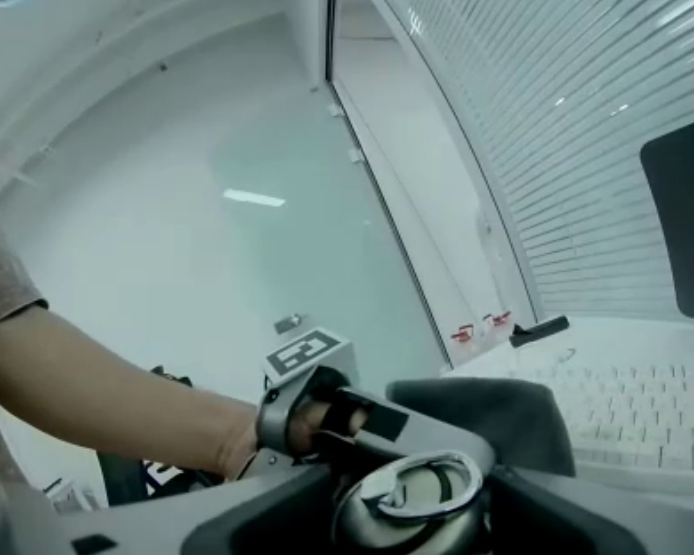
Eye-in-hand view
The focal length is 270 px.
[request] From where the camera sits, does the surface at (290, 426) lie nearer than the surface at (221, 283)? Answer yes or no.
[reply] yes
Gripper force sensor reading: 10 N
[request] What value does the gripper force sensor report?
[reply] 10 N
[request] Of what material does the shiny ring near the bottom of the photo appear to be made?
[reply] Metal
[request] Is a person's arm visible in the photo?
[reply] Yes, it is.
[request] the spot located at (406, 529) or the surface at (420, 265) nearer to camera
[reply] spot located at (406, 529)
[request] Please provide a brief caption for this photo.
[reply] A hand operating a gripper device indoors
